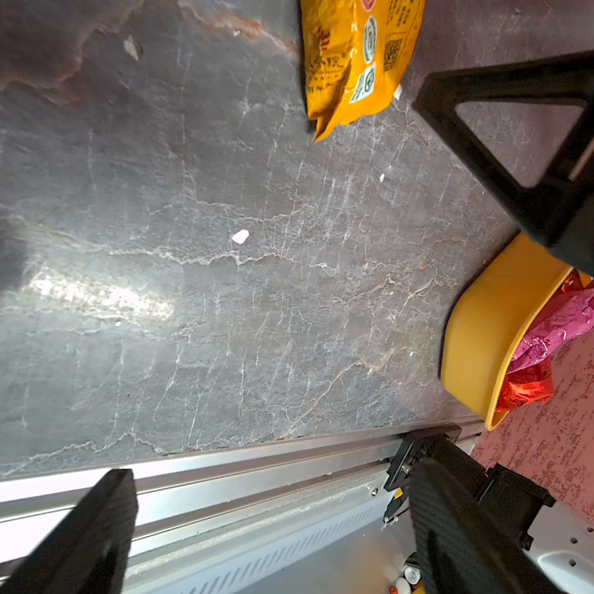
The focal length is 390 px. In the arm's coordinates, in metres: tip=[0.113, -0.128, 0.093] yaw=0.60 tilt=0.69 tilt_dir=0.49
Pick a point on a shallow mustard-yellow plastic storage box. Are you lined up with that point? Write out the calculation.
Shallow mustard-yellow plastic storage box: at (509, 293)
Where the gripper would land, going straight down: (134, 310)
Gap right in the image ≈ 0.320 m
Gap up in the image ≈ -0.115 m (measured parallel to the ground, though from here the point appears above the landing spot)
Image right, in the arm's axes = (cos(yaw), sin(yaw)) = (cos(0.60), sin(0.60)) = (0.825, 0.565)
Image up, in the arm's axes = (-sin(yaw), cos(yaw)) = (-0.565, 0.825)
Move = gap right * image right + gap up * image up = 0.320 * (0.825, 0.565) + (-0.115) * (-0.565, 0.825) = (0.329, 0.086) m
New position = tip + move = (0.113, -0.128) + (0.329, 0.086) = (0.442, -0.042) m
Length of the move = sqrt(0.329^2 + 0.086^2) = 0.340 m
Lined up (within 0.02 m)? 0.340 >= 0.02, so no
